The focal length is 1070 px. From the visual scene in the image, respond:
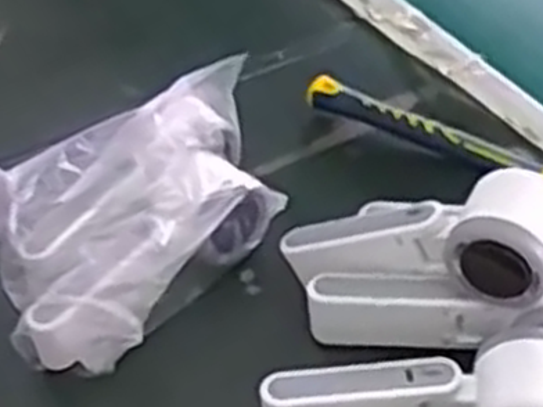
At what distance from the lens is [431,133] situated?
0.735m

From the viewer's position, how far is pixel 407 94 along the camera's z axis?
31.25 inches

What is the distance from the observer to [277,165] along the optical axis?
751 mm

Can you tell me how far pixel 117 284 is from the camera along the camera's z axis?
602 millimetres

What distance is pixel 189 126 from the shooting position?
2.179 feet

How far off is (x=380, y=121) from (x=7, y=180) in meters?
0.269

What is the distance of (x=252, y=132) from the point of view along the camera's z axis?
0.839 m

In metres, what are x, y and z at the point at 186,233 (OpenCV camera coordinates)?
(-0.049, 0.017, 0.615)

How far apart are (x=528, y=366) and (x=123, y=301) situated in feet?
0.732

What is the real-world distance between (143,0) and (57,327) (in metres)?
0.404

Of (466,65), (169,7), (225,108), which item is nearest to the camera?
(225,108)

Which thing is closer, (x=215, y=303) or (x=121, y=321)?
(x=121, y=321)

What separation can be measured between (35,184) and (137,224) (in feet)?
0.227

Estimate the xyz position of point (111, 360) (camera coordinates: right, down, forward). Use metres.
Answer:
(-0.091, 0.089, 0.600)

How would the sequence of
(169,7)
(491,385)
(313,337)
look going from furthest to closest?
(169,7)
(313,337)
(491,385)

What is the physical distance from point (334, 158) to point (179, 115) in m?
0.136

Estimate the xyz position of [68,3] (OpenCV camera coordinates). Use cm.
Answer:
(-17.0, -16.8, 90.8)

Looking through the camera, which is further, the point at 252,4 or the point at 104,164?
the point at 252,4

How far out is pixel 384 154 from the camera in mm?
745

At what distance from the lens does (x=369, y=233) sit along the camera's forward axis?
1.984ft

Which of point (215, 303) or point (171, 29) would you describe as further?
point (171, 29)

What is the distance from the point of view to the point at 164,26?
880 mm

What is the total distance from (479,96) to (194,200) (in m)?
0.269
